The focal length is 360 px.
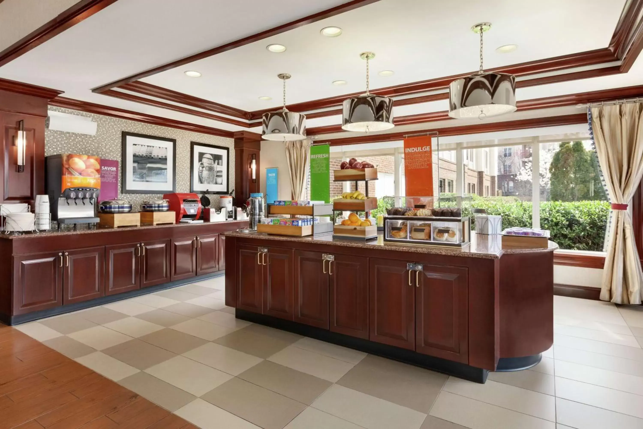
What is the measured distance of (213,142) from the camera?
24.2 ft

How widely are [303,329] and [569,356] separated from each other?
98.1 inches

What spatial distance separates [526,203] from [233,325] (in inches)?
198

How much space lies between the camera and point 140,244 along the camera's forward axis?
5.28m

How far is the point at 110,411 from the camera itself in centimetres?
242

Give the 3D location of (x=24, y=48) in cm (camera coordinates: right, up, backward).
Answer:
(-277, 154, -338)

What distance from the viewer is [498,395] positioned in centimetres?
264

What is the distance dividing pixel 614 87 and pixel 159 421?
20.4 feet

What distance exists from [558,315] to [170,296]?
5193mm

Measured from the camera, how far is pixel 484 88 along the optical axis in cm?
275

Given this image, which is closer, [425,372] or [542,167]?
[425,372]

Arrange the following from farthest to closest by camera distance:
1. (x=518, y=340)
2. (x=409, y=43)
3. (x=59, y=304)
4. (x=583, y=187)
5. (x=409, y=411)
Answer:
1. (x=583, y=187)
2. (x=59, y=304)
3. (x=409, y=43)
4. (x=518, y=340)
5. (x=409, y=411)

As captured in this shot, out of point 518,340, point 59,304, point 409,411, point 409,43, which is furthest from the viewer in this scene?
point 59,304

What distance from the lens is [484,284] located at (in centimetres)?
273

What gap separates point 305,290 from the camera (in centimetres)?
366

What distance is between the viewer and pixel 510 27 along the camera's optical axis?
10.6 ft

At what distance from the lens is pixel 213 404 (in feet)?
8.21

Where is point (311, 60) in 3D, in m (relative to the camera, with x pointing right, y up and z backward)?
(-0.12, 1.71, -4.03)

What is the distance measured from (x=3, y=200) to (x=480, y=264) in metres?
5.37

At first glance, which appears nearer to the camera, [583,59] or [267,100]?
[583,59]

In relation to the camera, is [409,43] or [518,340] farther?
[409,43]

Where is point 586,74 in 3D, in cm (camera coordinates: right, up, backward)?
(309, 163, -423)

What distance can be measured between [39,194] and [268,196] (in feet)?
13.6
